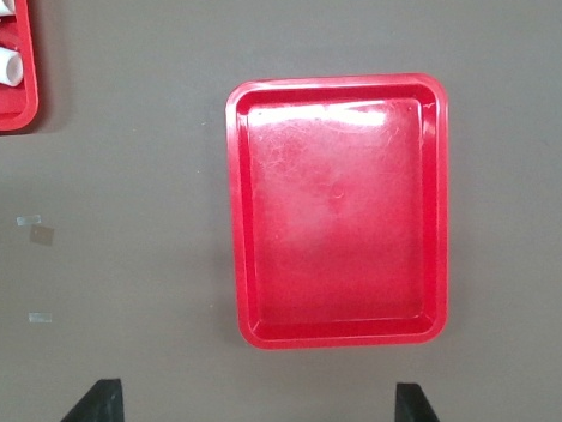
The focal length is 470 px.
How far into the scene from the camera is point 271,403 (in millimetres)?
627

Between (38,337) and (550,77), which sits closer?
(550,77)

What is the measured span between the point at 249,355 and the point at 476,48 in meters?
0.488

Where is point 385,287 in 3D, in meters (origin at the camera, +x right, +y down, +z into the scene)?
(0.137, 0.100, 0.604)

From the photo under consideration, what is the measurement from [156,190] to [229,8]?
241 mm

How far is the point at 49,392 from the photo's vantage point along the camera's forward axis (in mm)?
635

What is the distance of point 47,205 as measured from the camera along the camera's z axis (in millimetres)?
606

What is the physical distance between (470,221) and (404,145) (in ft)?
0.429

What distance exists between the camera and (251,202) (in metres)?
0.594

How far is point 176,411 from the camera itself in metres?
0.632

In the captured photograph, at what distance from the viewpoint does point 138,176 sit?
0.598 metres

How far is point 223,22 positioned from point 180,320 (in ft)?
1.262

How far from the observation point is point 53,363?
63.0 centimetres

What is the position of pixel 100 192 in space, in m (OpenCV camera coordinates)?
(-0.232, -0.024, 0.602)

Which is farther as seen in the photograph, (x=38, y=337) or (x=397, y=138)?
(x=38, y=337)

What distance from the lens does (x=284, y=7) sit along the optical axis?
569 mm

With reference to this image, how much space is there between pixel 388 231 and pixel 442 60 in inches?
8.77

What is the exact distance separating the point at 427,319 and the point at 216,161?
339 mm

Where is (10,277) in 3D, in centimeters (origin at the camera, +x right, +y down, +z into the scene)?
(-35.9, 8.8, 61.8)

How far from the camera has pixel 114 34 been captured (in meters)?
0.578
